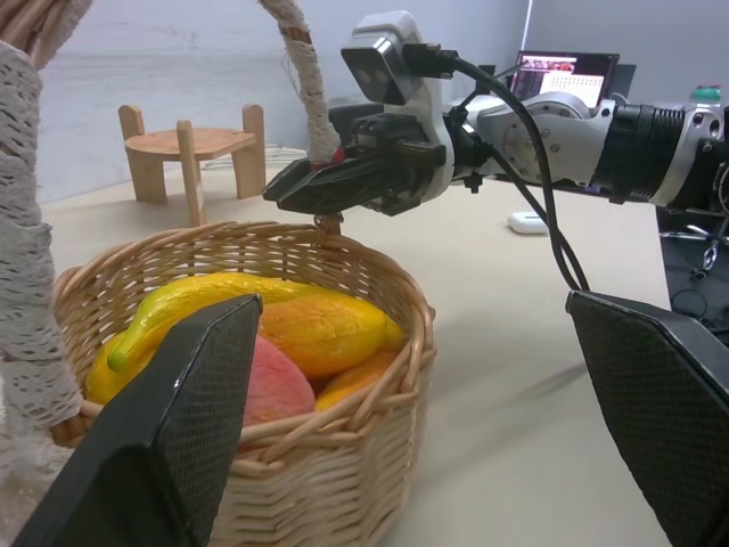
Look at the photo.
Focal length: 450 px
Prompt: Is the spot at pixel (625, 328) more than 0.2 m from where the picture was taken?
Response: No.

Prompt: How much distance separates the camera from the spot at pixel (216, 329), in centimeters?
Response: 7.7

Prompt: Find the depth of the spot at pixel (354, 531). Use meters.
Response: 0.194

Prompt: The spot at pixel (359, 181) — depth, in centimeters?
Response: 26.3

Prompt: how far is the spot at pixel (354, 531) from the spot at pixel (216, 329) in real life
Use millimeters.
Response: 156

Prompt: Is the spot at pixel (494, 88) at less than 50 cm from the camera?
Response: Yes.

